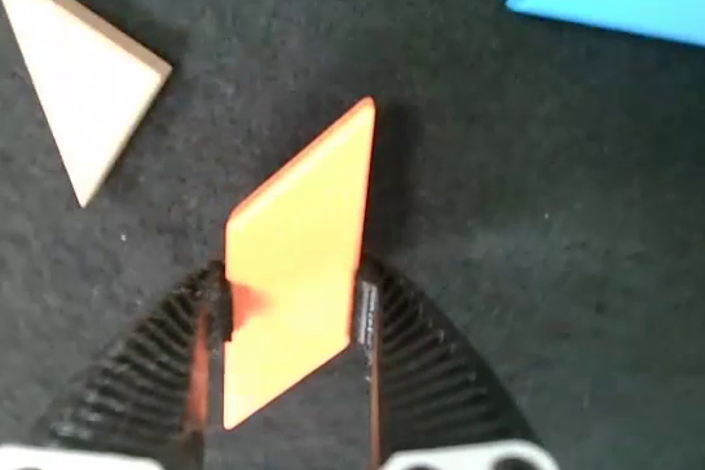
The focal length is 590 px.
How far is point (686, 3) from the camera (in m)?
0.103
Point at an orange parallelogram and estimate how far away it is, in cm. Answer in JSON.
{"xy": [303, 235], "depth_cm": 12.0}
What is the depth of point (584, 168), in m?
0.125
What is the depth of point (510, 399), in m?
0.090
